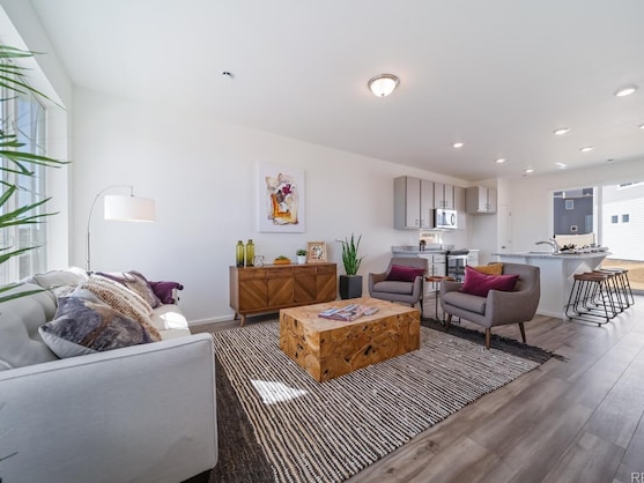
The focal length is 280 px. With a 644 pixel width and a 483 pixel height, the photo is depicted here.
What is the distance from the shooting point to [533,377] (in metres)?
2.14

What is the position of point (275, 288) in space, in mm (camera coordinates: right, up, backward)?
(-592, -616, -3779)

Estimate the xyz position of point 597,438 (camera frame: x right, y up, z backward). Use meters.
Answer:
(1.52, -1.08, -1.49)

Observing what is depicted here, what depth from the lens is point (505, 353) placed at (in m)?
2.58

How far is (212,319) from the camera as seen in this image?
3776mm

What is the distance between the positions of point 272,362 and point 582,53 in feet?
11.9

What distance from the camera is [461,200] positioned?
6479 mm

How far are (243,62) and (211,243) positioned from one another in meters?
2.15

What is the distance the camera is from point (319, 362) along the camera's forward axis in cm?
212

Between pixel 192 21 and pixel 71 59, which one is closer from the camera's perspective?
pixel 192 21

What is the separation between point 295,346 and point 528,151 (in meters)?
4.91

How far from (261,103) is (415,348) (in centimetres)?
306

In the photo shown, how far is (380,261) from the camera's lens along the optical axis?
5429 millimetres

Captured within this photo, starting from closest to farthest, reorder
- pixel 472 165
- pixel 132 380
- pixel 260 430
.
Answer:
pixel 132 380 → pixel 260 430 → pixel 472 165

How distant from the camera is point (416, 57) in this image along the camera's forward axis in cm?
232

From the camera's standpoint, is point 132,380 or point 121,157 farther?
point 121,157

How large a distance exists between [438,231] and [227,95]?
5.13 meters

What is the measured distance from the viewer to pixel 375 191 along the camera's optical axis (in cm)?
528

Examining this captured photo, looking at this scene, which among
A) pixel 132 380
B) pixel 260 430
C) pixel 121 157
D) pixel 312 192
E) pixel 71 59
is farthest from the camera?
pixel 312 192

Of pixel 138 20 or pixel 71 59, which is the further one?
pixel 71 59

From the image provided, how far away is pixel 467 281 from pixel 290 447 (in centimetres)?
248

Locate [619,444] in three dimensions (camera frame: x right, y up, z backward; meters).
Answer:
(1.59, -1.08, -1.44)

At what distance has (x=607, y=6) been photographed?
1756mm
